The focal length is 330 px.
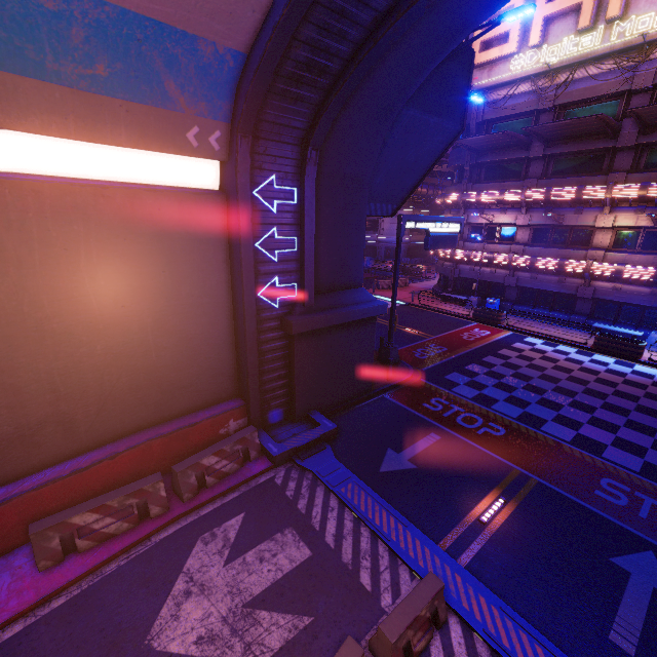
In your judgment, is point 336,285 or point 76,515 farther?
point 336,285

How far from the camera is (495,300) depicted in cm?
2662

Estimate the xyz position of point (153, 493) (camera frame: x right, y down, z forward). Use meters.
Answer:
(-4.23, 3.98, 7.94)

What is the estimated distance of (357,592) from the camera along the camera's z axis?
6.62 m

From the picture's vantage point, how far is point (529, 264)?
24484 millimetres

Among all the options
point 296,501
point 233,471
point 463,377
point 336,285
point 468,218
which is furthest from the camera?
point 468,218

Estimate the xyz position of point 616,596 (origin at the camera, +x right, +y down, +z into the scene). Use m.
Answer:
(5.84, 5.45, 6.66)

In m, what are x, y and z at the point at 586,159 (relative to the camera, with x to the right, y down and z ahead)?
(17.38, -11.37, 22.11)

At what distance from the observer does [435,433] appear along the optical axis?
11.7 m

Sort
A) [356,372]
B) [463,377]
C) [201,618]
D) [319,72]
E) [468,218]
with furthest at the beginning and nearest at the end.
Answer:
[468,218]
[463,377]
[356,372]
[319,72]
[201,618]

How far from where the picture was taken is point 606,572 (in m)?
7.13

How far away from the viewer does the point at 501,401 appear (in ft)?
45.6

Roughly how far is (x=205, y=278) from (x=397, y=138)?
8965 mm

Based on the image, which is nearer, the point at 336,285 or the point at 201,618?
the point at 201,618

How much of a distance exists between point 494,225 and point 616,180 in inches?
315

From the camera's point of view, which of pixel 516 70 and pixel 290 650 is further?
pixel 516 70

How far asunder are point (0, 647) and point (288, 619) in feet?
16.2

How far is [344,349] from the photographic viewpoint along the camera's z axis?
40.5ft

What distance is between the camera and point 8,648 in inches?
222

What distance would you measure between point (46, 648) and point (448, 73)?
61.7 feet

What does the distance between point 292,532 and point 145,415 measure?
505 centimetres

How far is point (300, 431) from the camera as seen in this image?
11.3m

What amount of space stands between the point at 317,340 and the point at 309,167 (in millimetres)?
5399
